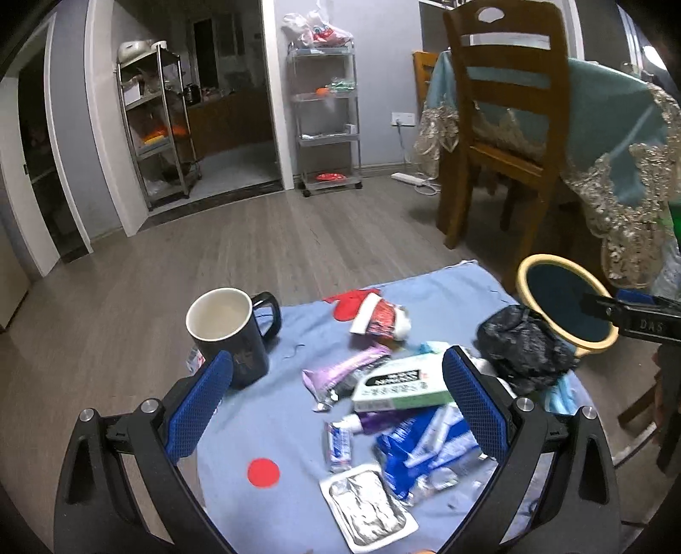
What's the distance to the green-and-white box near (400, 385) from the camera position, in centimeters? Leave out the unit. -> 25.7
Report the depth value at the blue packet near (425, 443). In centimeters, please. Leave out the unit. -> 21.9
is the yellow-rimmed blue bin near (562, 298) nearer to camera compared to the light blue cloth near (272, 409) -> No
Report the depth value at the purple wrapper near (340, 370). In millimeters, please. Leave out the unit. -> 301
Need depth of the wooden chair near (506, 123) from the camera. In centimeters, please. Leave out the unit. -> 53.6
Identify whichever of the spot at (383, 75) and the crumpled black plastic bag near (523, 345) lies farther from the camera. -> spot at (383, 75)
